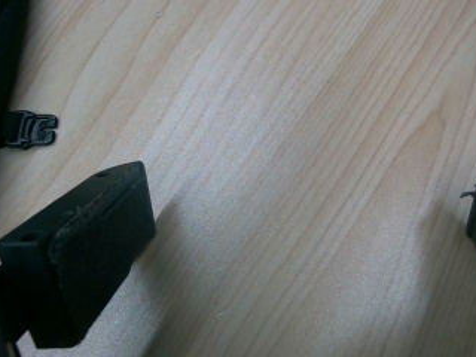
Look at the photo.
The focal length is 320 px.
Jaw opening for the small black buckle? Approximately 16mm.
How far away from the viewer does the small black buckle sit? Approximately 106mm.
